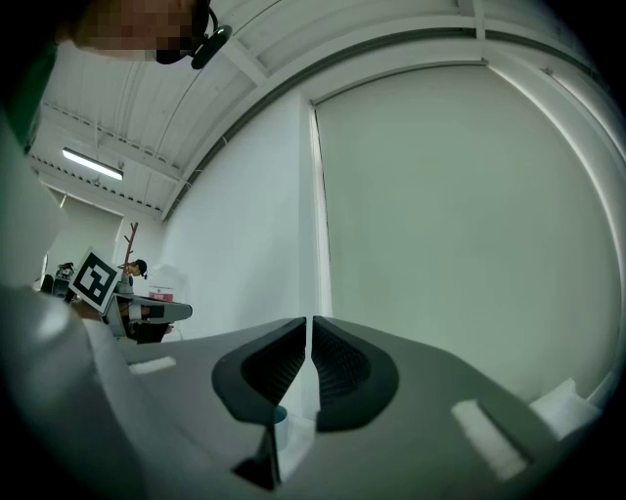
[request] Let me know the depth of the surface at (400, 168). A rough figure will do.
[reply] Depth: 18 in.
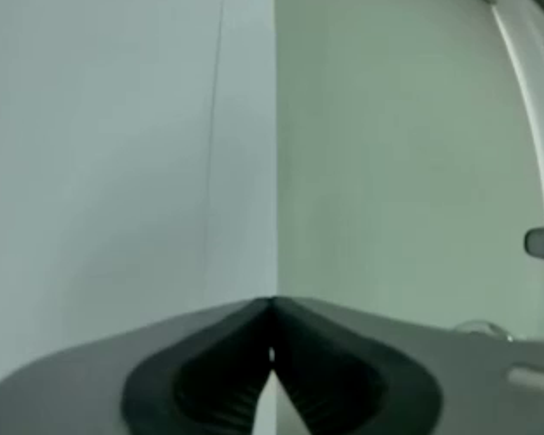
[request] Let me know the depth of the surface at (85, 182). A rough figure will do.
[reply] Depth: 12 in.
